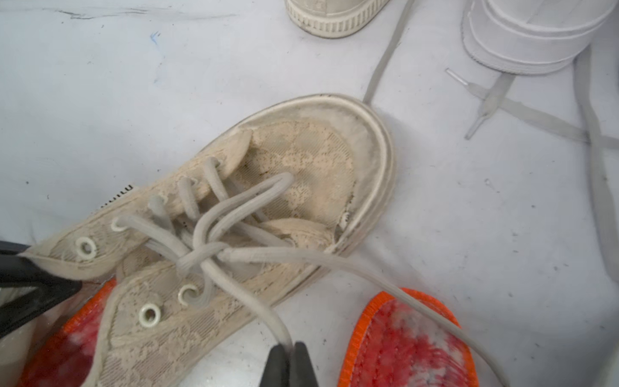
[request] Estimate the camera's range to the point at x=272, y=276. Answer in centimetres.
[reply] 13.5 cm
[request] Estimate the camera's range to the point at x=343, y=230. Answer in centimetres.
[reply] 15.0 cm
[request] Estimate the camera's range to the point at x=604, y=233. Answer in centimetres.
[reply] 18.0 cm
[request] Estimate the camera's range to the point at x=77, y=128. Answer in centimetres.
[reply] 24.1 cm
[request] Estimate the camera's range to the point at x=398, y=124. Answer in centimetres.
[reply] 21.6 cm
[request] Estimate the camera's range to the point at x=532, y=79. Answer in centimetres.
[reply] 21.9 cm
